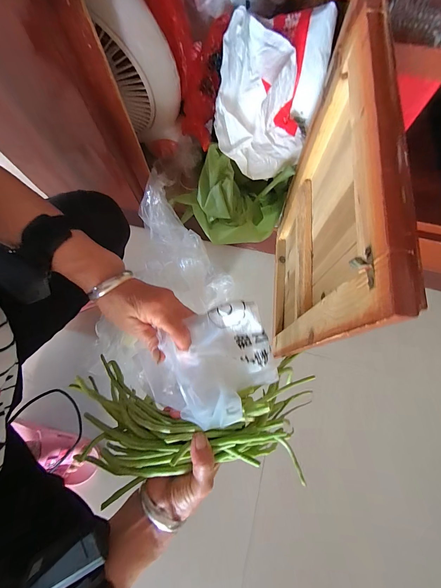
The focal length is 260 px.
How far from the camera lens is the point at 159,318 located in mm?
272

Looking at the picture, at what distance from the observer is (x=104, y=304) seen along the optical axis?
0.287m

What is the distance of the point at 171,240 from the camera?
0.534 m

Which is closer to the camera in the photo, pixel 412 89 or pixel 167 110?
pixel 412 89

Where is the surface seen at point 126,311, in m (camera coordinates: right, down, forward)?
(-0.099, 0.018, 0.279)

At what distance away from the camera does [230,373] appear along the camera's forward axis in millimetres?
304

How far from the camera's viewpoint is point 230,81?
38.4 cm

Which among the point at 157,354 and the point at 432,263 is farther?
the point at 432,263

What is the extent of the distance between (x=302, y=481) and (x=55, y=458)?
1.611 feet

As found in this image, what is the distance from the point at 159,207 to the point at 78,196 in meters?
0.166

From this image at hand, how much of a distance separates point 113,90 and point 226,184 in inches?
8.02

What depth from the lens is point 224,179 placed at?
0.442 meters

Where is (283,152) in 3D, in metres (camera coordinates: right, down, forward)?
(0.100, -0.223, 0.415)

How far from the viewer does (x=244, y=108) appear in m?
0.409

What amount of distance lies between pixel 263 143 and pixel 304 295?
0.862ft

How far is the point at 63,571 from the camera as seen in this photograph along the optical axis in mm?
223

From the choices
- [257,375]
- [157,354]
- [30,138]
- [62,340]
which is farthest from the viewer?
[62,340]

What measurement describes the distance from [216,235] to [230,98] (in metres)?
0.211

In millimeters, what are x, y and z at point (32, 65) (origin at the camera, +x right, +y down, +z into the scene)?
(-268, -327, 378)

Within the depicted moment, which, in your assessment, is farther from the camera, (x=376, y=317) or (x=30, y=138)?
(x=30, y=138)

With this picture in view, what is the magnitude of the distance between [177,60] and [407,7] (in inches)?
13.83

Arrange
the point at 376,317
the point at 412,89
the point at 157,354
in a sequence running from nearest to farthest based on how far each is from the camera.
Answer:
the point at 376,317
the point at 157,354
the point at 412,89

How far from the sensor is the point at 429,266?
0.533 metres
